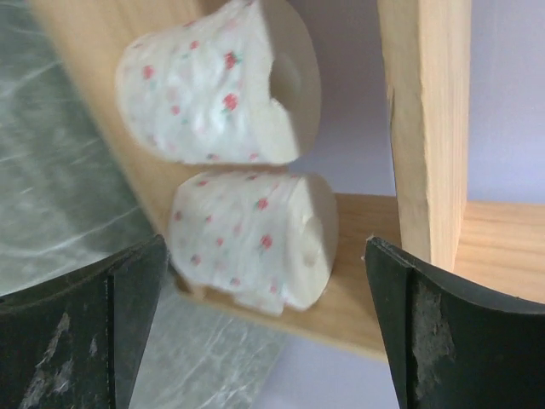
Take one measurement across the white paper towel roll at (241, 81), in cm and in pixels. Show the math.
Physical span ≈ 15.2 cm
Edges: (116, 81), (319, 81)
Apparent span = 319 − 116 = 203 px
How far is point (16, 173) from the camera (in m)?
0.252
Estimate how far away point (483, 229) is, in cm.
31.3
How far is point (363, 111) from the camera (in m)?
0.426
